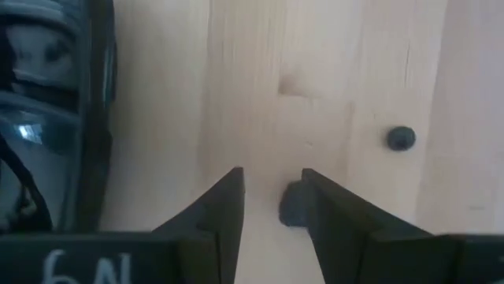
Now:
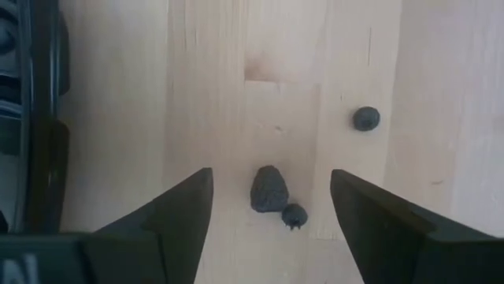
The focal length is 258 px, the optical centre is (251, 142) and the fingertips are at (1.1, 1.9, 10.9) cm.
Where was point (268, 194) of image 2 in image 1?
[296, 209]
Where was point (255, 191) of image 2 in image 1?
[284, 204]
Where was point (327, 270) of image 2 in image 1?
out of view
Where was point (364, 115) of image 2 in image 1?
[398, 135]
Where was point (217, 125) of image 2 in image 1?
[250, 137]
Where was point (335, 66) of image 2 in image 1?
[370, 85]
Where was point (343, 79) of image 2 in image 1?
[378, 98]
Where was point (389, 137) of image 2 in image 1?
[425, 158]
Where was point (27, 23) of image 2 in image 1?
[89, 40]
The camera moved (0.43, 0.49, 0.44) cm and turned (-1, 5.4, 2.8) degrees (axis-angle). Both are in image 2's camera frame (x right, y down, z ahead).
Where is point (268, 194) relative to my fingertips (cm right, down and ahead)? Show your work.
Same point in image 1: (296, 209)
Lens distortion: small
Corrected for the turn = (296, 209) rotated by (1, -5.4, -2.8) degrees = (274, 202)
Disparity in y = 202 − 194 = 8 px, too small to triangulate
Estimated depth ≈ 14.2 cm
Right of the camera = (x − centre x) × depth ÷ focal length = (268 − 251) × 14.2 ÷ 258 = 0.9 cm
Down from the camera = (y − centre y) × depth ÷ focal length = (194 − 142) × 14.2 ÷ 258 = 2.9 cm
From the fingertips = (right, down, depth) − fingertips = (0.9, 2.9, 14.2) − (1.1, 1.9, 10.9) = (-0.2, 1.0, 3.3) cm
If I closed now, would that point be between the fingertips? no
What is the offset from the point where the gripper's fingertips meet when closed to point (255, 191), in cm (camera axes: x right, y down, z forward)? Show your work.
Same point in image 1: (284, 204)
Lens distortion: small
Corrected for the turn = (284, 204) rotated by (1, -5.4, -2.8) degrees = (262, 198)
Disparity in x = 262 − 255 = 7 px, too small to triangulate
Estimated depth ≈ 15.1 cm
Right of the camera = (x − centre x) × depth ÷ focal length = (255 − 251) × 15.1 ÷ 258 = 0.2 cm
Down from the camera = (y − centre y) × depth ÷ focal length = (191 − 142) × 15.1 ÷ 258 = 2.9 cm
From the fingertips = (right, down, depth) − fingertips = (0.2, 2.9, 15.1) − (1.1, 1.9, 10.9) = (-0.9, 1.0, 4.2) cm
If I closed now, would that point be between the fingertips? no
